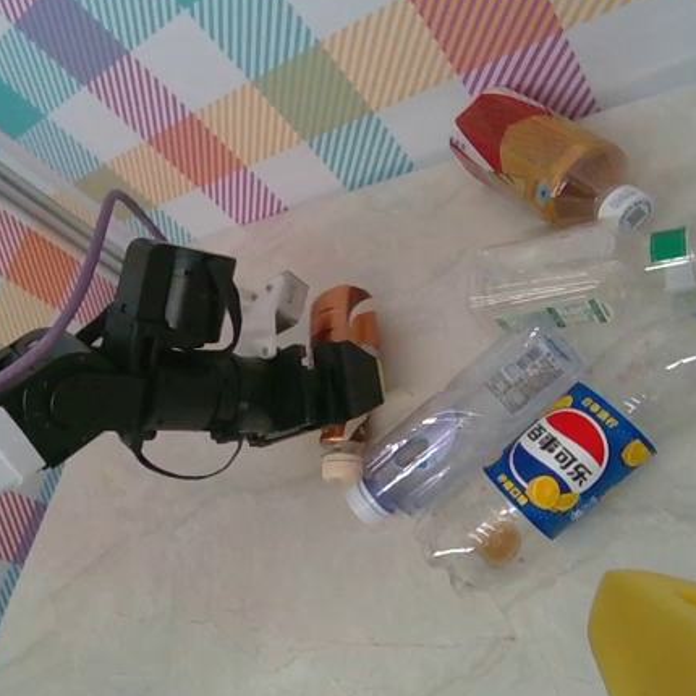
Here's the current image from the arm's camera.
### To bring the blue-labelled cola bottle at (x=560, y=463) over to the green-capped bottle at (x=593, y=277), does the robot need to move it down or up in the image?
Up

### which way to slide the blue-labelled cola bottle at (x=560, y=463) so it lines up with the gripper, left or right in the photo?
Left

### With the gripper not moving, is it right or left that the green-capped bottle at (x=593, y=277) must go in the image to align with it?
Left

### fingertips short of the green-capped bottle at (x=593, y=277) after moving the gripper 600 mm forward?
No

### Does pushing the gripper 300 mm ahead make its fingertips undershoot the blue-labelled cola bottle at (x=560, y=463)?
No

